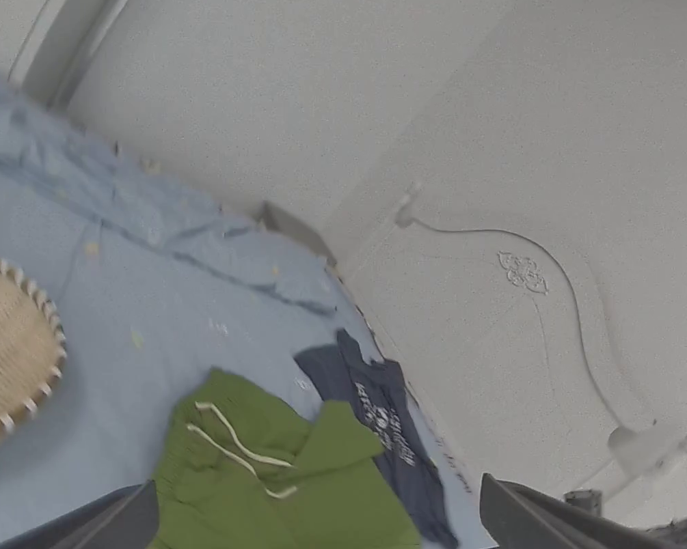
| true distance pixel (532, 358) to pixel (156, 214) | 43.2 in. |
| pixel (119, 479) distance from lens | 12.3 in. |
| point-to-point distance pixel (470, 66)–pixel (445, 522) | 83.5 in. |
| which farther pixel (154, 387) vs pixel (172, 75) | Pixel (172, 75). |
